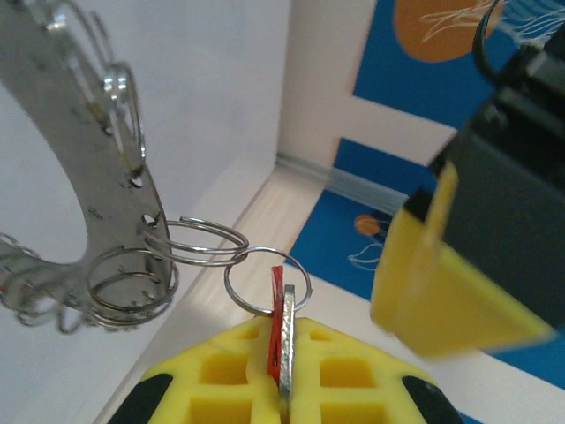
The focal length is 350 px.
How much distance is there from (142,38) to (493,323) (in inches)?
13.32

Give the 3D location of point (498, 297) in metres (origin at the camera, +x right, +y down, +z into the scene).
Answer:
(0.057, 0.022, 0.091)

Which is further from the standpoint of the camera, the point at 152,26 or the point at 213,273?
the point at 213,273

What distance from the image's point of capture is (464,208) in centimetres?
9.7

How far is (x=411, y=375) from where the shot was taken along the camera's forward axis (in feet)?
0.210

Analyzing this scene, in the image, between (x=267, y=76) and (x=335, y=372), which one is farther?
(x=267, y=76)

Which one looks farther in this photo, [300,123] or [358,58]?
[300,123]

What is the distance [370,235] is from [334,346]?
76.4cm

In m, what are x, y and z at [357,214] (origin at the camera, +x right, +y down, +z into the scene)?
(0.188, 0.005, 0.847)

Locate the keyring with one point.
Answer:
(136,119)

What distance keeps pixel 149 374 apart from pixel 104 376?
0.514 meters

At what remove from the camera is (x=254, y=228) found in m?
0.789

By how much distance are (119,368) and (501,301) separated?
0.561 meters

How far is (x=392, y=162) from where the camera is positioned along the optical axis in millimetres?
790

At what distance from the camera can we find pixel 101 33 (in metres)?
0.267

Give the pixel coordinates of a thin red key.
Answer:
[277,305]

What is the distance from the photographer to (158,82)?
13.81 inches

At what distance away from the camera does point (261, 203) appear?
2.742 feet

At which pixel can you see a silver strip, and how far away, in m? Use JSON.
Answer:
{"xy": [288, 339], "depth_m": 0.072}

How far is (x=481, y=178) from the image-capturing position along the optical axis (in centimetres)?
9.8
